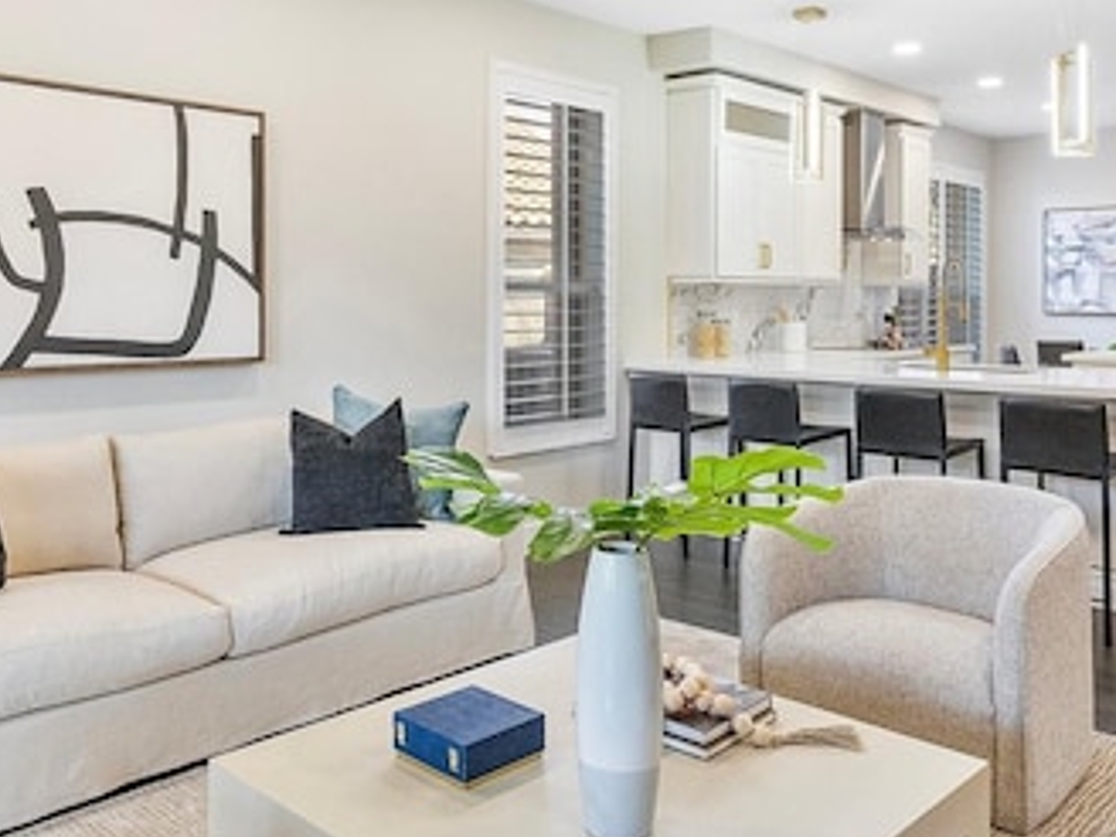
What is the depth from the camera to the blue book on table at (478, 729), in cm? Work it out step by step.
Edges: (404, 757), (538, 709)
Actual span across the line of sight ≈ 26.2 cm
Span in the image = √((538 − 404)² + (757 − 709)²) = 142 px
Focal length ≈ 1090 px
Depth = focal length × actual span / span in the image = 1090 × 26.2 / 142 = 201.1 cm
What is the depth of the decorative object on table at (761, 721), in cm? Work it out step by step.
Edges: (662, 665), (861, 747)
Actual span across the line of sight ≈ 41.5 cm
Span in the image = √((861 − 662)² + (747 − 665)²) = 215 px
Depth = focal length × actual span / span in the image = 1090 × 41.5 / 215 = 210.4 cm
